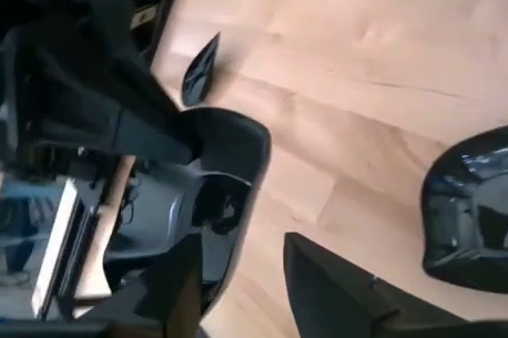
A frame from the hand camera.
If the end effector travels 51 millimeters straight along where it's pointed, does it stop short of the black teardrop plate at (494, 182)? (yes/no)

Yes

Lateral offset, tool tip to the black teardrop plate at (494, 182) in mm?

Right 138 millimeters

